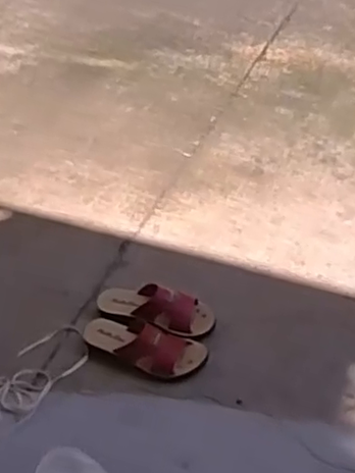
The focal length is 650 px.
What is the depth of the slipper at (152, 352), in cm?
114.8
